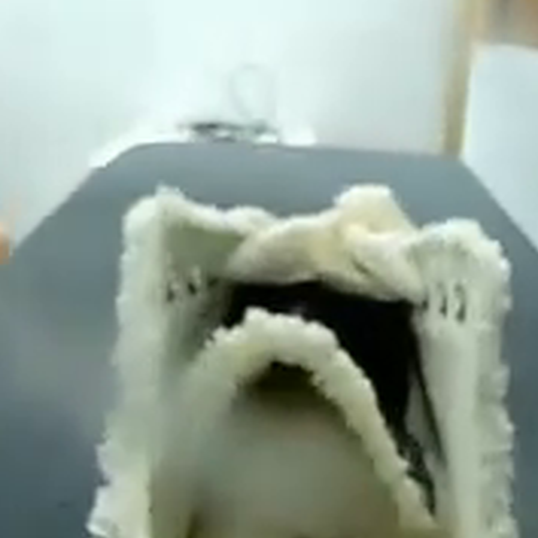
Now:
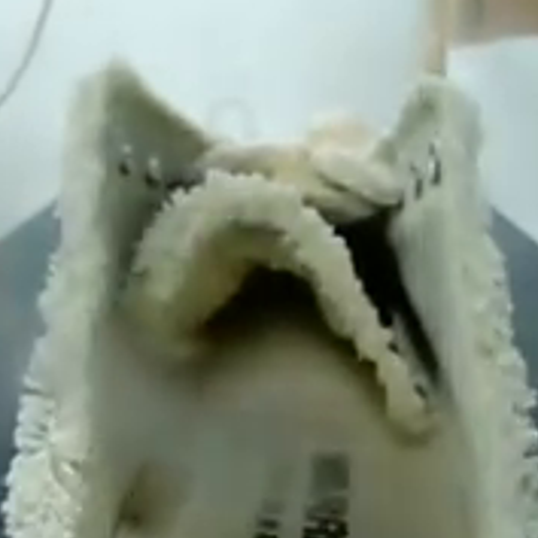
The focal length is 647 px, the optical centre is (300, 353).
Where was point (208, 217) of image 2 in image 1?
[248, 358]
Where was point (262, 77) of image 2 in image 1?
[284, 45]
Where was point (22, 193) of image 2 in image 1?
[39, 152]
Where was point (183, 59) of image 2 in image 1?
[205, 24]
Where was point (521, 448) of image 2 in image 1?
out of view
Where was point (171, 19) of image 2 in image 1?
out of view
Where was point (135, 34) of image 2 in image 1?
out of view
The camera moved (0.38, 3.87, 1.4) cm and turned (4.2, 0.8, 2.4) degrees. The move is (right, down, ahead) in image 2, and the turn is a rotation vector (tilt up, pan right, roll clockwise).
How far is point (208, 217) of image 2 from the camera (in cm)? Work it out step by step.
Same point in image 1: (248, 358)
Lens distortion: small
Corrected for the turn = (248, 358) rotated by (-4.2, -0.8, -2.4) degrees = (240, 408)
Shift in y = 408 − 217 = 191 px
Pixels from centre = 408 − 353 = 55 px
Depth = (focal length × move down − pixels from centre × move ahead) / shift = (647 × 3.87 − 55 × 1.4) / 191 = (2503.89 − 77) / 191 = 2426.89 / 191 = 12.7 cm
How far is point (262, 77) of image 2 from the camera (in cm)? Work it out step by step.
Same point in image 1: (284, 45)
Lens distortion: too large to triangulate
Depth ≈ 146.0 cm
